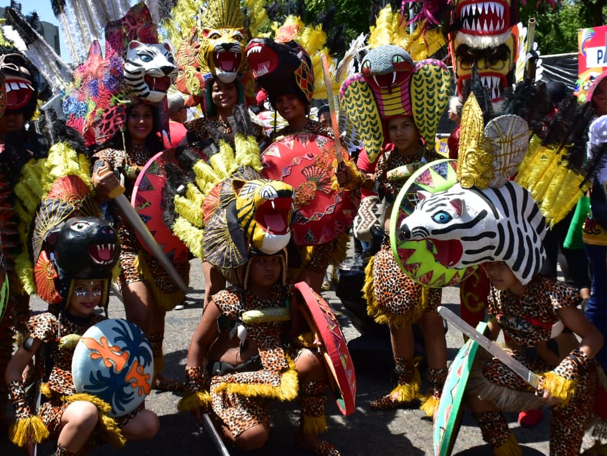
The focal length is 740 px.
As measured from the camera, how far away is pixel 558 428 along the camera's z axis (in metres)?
3.15

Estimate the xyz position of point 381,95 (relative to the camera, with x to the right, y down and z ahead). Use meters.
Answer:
(0.45, -0.76, 4.25)

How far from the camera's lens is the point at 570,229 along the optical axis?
401cm

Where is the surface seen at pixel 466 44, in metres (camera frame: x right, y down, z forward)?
(1.13, -1.26, 5.10)

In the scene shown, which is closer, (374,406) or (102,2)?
(374,406)

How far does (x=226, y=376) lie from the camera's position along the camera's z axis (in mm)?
3605

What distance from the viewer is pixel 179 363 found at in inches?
204

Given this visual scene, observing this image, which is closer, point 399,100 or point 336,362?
point 336,362

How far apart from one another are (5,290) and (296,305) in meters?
1.48

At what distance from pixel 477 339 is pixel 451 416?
0.36m

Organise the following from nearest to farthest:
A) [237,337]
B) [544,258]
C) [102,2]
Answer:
[544,258], [237,337], [102,2]

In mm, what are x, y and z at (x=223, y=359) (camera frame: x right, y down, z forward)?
(-436, 717, 4051)

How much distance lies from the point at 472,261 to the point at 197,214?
1.59 meters

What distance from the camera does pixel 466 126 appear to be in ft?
9.92

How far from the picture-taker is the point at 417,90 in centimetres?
424

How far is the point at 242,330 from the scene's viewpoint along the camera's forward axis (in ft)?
12.0

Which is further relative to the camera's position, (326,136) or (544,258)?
(326,136)

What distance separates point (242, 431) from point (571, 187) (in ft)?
5.99

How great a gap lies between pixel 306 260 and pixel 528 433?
58.5 inches

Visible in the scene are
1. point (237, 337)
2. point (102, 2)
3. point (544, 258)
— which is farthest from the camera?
point (102, 2)

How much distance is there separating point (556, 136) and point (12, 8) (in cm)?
381

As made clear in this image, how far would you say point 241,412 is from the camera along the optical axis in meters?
3.48

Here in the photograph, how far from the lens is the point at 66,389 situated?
326 cm
